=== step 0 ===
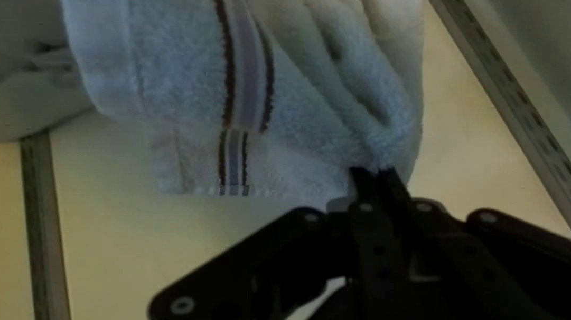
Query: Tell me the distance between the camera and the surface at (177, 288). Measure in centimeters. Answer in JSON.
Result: {"value_cm": 9.1}
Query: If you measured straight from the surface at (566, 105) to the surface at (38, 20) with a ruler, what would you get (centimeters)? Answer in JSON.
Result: {"value_cm": 65.9}
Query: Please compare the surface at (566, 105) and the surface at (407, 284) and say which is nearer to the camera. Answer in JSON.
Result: {"value": "surface at (407, 284)"}
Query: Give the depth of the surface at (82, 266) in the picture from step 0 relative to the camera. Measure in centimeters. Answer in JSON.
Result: {"value_cm": 53.2}
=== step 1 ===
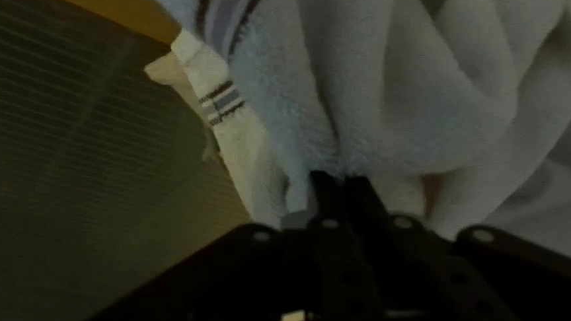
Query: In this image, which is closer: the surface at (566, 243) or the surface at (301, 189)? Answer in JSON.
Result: {"value": "surface at (301, 189)"}
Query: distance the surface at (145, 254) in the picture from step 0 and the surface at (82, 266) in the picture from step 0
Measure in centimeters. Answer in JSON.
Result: {"value_cm": 8.8}
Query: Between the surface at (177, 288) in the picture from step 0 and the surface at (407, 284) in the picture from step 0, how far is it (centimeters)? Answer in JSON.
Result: {"value_cm": 5.2}
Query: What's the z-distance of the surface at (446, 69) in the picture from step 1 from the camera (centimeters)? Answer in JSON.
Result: {"value_cm": 16.3}
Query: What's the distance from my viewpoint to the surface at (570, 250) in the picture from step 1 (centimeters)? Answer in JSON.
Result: {"value_cm": 37.0}
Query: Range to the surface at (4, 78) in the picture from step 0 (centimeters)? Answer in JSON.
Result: {"value_cm": 50.8}
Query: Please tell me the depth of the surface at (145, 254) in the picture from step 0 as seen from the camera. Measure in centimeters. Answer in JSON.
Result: {"value_cm": 52.2}
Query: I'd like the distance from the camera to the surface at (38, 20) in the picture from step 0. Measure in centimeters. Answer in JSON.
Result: {"value_cm": 46.4}
